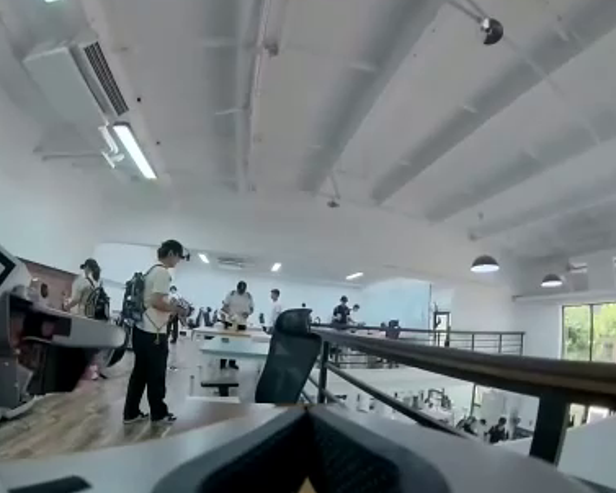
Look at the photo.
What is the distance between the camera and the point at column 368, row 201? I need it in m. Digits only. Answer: 5.02
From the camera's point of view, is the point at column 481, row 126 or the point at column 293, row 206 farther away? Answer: point at column 293, row 206
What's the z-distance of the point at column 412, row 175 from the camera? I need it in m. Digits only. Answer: 3.95
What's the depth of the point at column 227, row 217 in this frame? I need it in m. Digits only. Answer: 4.38
